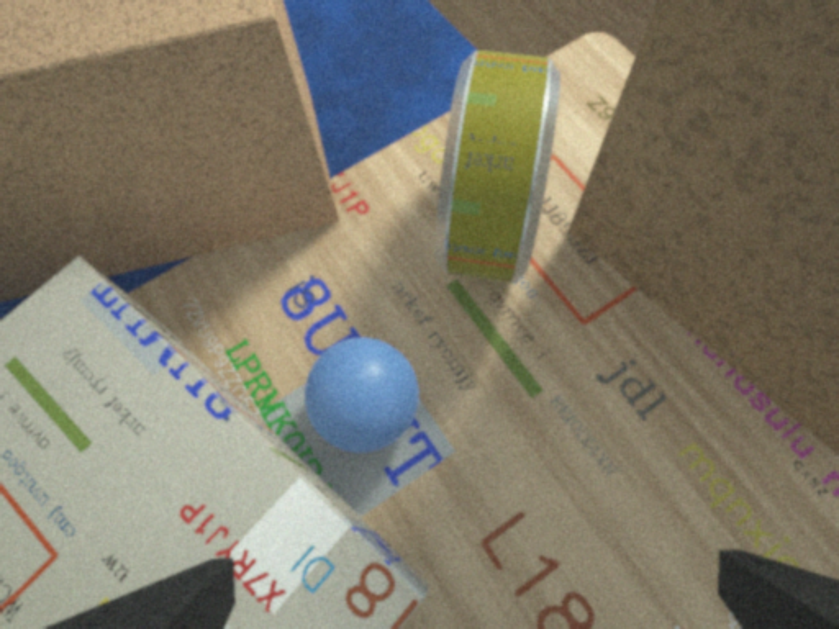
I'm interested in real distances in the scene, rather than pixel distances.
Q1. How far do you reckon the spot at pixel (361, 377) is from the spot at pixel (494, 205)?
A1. 0.073 m.

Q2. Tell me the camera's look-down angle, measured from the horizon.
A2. 68 degrees.

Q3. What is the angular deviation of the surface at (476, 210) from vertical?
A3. 36 degrees.

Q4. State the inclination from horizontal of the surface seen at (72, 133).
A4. 90 degrees.

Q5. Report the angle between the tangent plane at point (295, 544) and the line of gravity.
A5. 90 degrees.

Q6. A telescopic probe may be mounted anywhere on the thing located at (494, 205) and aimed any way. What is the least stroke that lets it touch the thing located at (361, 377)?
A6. 0.036 m.

